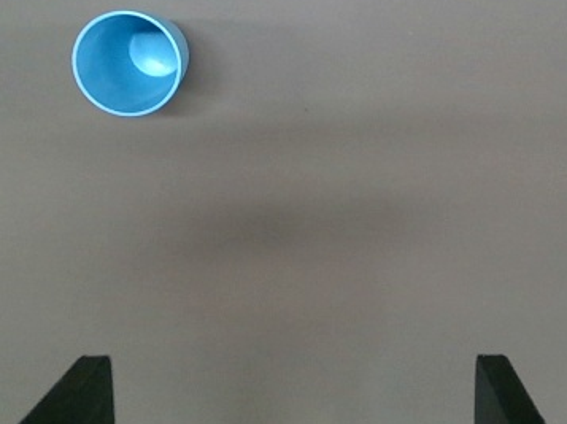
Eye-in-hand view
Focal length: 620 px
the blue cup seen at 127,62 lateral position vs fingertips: left: 0.173 m
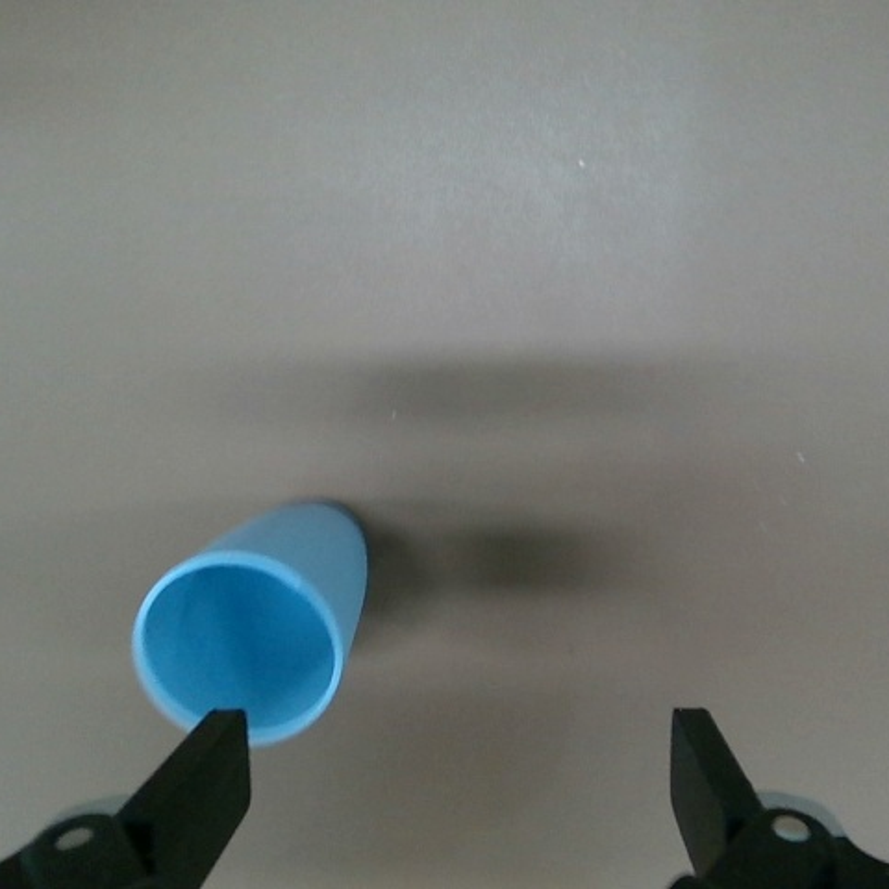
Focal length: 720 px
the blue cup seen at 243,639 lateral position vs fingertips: left: 0.113 m
